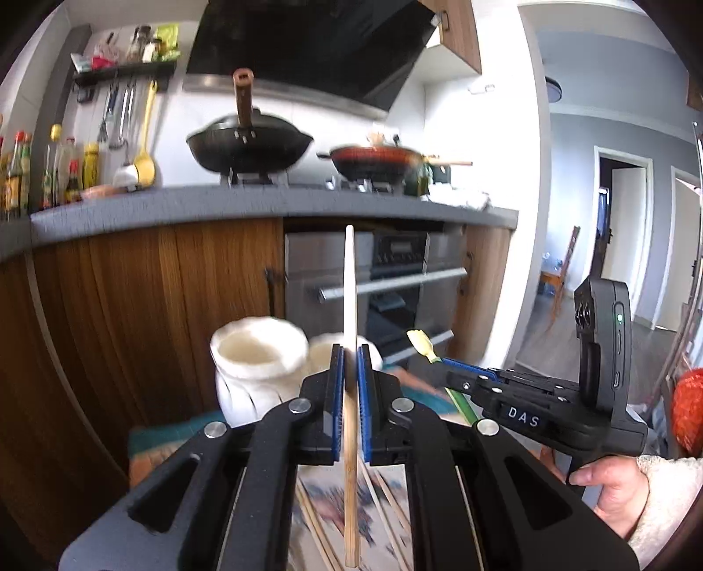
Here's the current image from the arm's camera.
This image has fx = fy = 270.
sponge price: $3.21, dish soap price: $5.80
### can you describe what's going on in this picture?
it's a kitchen with wooden cabinets, a grey counter, and pans on the stove. in front there's a black gripper with a pale wooden stick between its jaws, and a white ceramic container behind it. a hand on the right is holding another black device, and a doorway leads to another room.

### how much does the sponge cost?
$3.21

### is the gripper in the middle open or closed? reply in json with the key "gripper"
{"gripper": "closed"}

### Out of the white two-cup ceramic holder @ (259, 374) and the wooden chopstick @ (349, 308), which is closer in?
The wooden chopstick, I think.

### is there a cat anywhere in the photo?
no, no cat

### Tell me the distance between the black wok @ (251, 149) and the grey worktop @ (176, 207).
I'd say 30.8 cm.

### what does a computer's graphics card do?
it handles drawing the images and video that show up on the screen.

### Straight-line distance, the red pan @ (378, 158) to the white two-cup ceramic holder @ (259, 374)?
76.1 cm

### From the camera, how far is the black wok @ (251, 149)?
It's about 54.1 cm away.

